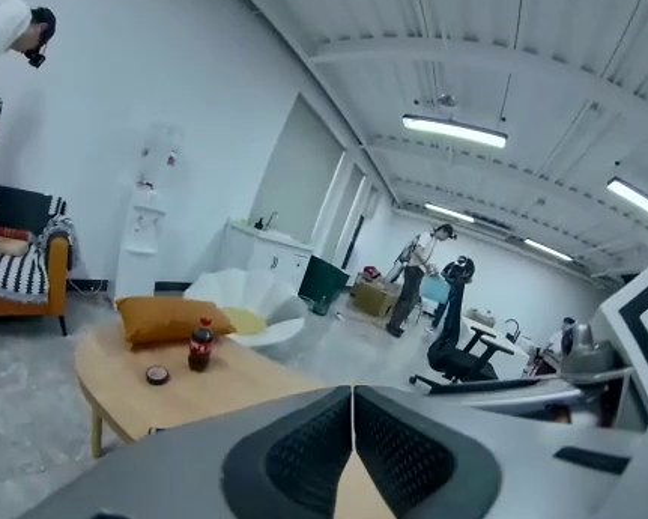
(1) Pixel 456,115 — depth?
A. 1.1 m
B. 2.2 m
C. 4.3 m
Solution: B. 2.2 m
(2) Pixel 370,285 — depth?
A. 1.0 m
B. 3.8 m
C. 2.0 m
D. 0.5 m
Solution: B. 3.8 m
(3) Pixel 343,97 — depth?
A. 2.8 m
B. 1.5 m
Solution: A. 2.8 m
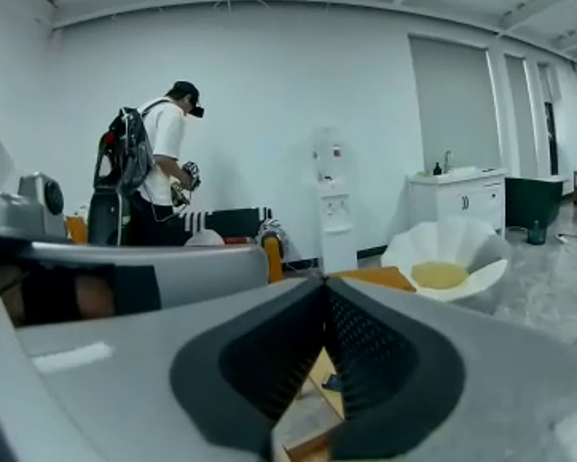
(4) Pixel 485,185 — depth?
A. 1.8 m
B. 1.1 m
C. 3.1 m
D. 0.6 m
Solution: A. 1.8 m
(5) Pixel 368,257 — depth?
A. 1.3 m
B. 2.3 m
C. 0.7 m
D. 0.4 m
Solution: B. 2.3 m
(6) Pixel 413,82 — depth?
A. 2.0 m
B. 1.0 m
Solution: A. 2.0 m
